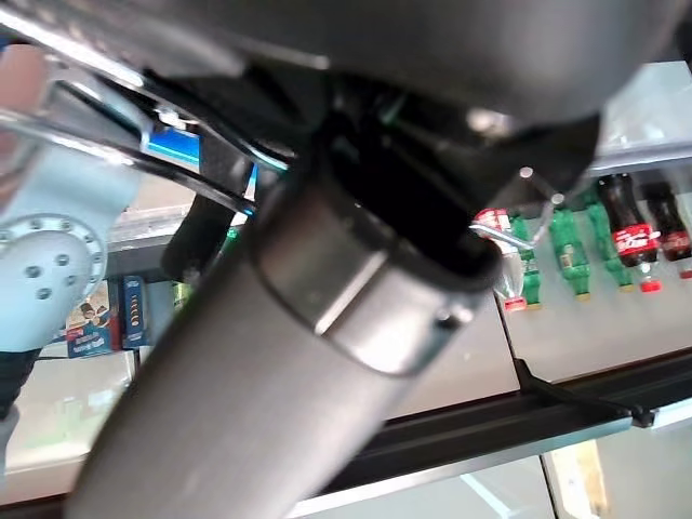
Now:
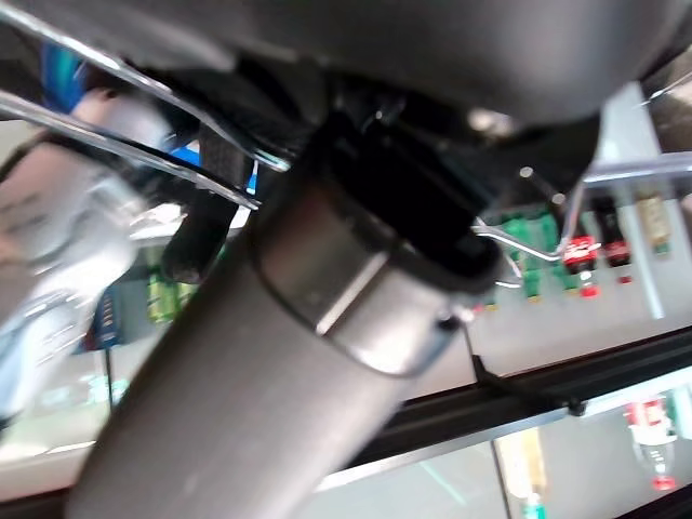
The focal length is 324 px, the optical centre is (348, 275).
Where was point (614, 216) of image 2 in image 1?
[671, 205]
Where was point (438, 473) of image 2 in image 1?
[481, 487]
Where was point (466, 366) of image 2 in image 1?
[509, 370]
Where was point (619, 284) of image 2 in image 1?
[681, 280]
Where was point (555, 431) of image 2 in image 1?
[617, 445]
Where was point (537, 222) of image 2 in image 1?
[583, 213]
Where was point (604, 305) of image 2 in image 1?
[666, 303]
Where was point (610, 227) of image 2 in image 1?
[667, 217]
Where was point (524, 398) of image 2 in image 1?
[579, 406]
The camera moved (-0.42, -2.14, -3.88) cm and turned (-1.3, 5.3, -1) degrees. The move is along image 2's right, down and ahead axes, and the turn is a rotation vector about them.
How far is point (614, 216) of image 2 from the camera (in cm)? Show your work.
Match in image 1: (671, 205)
Lens distortion: small
With the camera's turn undone = (671, 205) rotated by (1.3, -5.3, 1) degrees = (619, 208)
Parallax in y = 208 - 216 = -8 px, too small to triangulate
Depth by eye ≈ 92.7 cm
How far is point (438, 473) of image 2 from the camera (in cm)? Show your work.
Match in image 1: (481, 487)
Lens distortion: small
With the camera's turn undone = (481, 487) rotated by (1.3, -5.3, 1) degrees = (442, 472)
Parallax in x = 442 - 438 = 4 px, too small to triangulate
Depth by eye ≈ 79.8 cm
